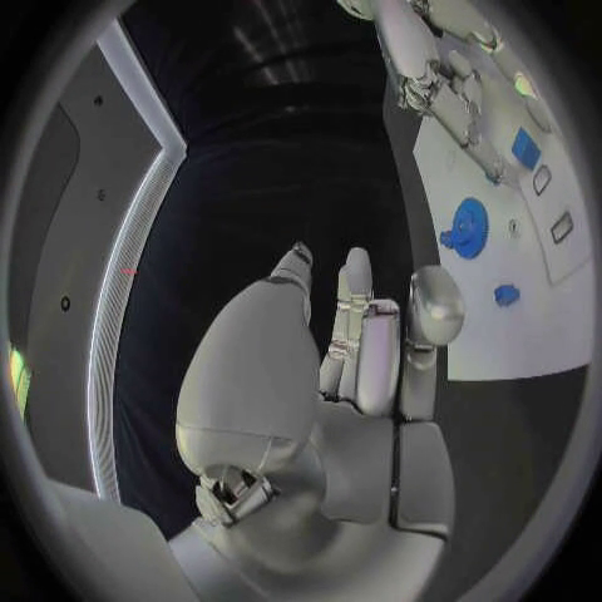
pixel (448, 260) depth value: 19.4 centimeters
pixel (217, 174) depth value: 96.8 centimeters
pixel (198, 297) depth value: 79.1 centimeters
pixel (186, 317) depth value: 77.9 centimeters
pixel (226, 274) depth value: 79.3 centimeters
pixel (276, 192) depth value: 85.0 centimeters
